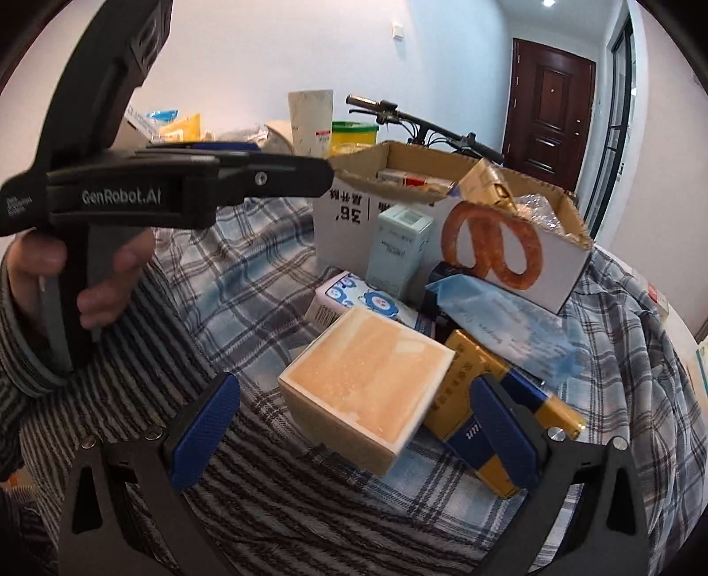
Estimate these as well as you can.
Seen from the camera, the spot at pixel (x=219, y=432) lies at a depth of 80 millimeters.
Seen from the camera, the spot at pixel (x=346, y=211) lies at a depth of 204 millimeters.
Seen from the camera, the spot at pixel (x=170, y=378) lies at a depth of 119 millimeters.
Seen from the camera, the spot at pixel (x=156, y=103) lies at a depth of 430 millimeters.
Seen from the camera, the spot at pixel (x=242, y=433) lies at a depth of 119 millimeters.
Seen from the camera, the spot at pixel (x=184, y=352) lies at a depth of 133 millimeters.
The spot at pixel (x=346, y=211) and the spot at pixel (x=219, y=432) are 174 millimeters apart.
